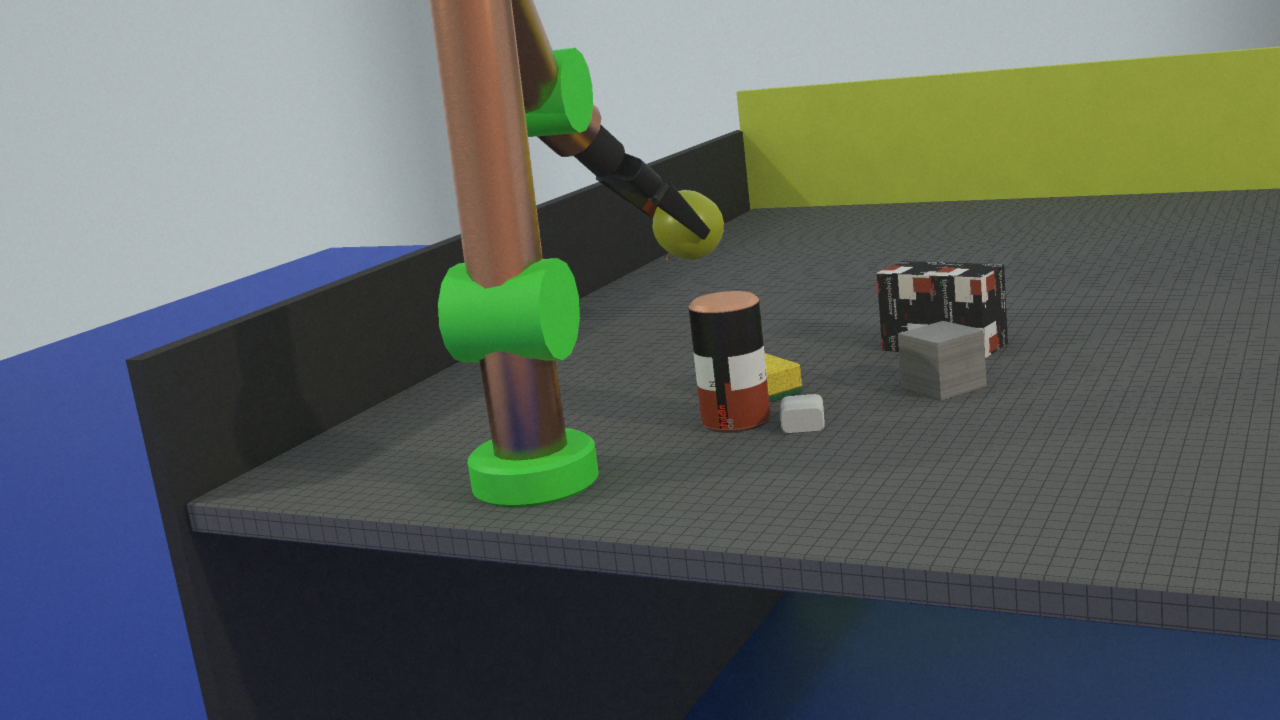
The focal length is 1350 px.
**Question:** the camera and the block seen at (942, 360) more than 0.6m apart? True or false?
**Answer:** True

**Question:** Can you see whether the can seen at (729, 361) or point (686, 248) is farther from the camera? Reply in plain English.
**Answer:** My answer is point (686, 248).

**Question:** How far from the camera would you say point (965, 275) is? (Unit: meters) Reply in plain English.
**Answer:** Estimated at 1.38m.

